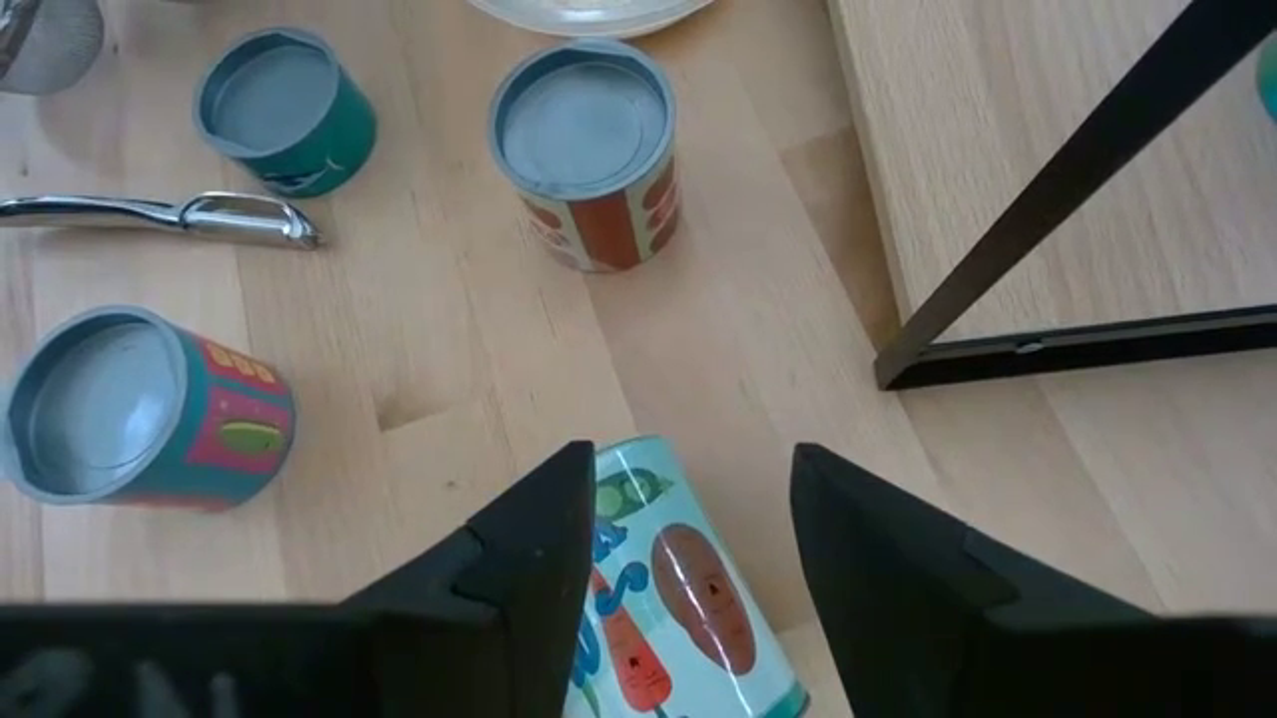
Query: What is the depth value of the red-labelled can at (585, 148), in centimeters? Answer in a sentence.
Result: From where the picture was taken, the red-labelled can at (585, 148) is about 21.6 centimeters away.
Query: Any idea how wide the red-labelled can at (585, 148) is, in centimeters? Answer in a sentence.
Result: To fit around the red-labelled can at (585, 148), the fingers should spread 5.8 centimeters.
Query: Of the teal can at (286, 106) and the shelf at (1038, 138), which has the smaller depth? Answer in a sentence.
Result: Between the teal can at (286, 106) and the shelf at (1038, 138), the lens is nearest to the shelf.
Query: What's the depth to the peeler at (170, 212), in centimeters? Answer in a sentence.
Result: The camera sees the peeler at (170, 212) at a depth of 27.4 centimeters.
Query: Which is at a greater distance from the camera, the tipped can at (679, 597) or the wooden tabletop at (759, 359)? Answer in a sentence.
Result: Between the wooden tabletop at (759, 359) and the tipped can at (679, 597), the one that lies farther from the camera is the wooden tabletop.
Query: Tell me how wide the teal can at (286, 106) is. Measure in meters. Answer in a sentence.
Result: The teal can at (286, 106) is approximately 0.071 meters in width.
